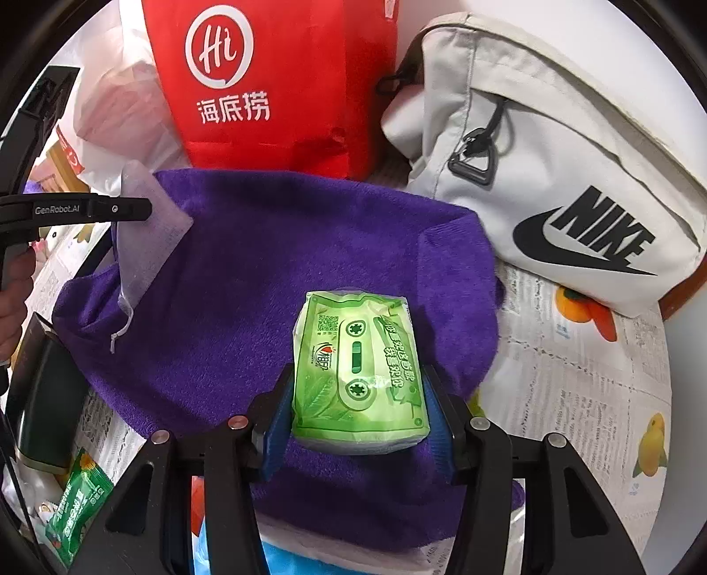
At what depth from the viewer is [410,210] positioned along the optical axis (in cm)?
18.3

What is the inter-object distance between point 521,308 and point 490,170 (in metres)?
0.10

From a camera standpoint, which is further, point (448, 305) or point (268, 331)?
point (268, 331)

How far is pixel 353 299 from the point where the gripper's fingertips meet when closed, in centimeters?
3.8

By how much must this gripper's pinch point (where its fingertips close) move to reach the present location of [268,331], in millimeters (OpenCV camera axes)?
(-58, -17, 36)

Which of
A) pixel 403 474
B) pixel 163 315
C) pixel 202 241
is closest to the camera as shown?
pixel 403 474

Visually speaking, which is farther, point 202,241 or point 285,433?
point 202,241

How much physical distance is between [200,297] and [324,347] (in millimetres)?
123

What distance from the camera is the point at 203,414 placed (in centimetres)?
13.5

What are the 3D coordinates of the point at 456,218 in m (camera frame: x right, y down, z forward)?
(0.066, -0.056, 0.171)

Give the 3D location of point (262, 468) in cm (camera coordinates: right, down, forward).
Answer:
(-2.7, 4.7, 6.2)

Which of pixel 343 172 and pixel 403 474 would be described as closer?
pixel 403 474

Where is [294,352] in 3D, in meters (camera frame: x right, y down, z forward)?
(-0.025, 0.020, 0.103)

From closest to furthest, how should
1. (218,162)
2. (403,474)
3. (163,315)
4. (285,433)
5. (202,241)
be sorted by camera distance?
(285,433)
(403,474)
(163,315)
(202,241)
(218,162)

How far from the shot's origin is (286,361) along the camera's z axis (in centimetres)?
15.6

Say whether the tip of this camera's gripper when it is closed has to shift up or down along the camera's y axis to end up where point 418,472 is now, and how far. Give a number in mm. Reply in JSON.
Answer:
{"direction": "down", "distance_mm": 41}

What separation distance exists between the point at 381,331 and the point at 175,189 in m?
0.27

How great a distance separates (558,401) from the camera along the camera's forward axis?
0.471ft

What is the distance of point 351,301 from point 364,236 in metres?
0.08

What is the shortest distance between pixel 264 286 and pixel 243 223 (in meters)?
0.07

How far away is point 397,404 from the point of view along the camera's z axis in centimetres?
9.5

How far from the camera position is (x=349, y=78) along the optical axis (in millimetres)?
143

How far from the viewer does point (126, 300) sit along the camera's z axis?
0.520ft

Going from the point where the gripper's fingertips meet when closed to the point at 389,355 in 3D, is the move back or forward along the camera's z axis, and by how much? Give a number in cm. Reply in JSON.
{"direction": "back", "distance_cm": 1.9}

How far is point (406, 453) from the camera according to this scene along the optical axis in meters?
0.11

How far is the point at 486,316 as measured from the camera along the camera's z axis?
0.14m

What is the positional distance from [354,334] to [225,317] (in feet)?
0.34
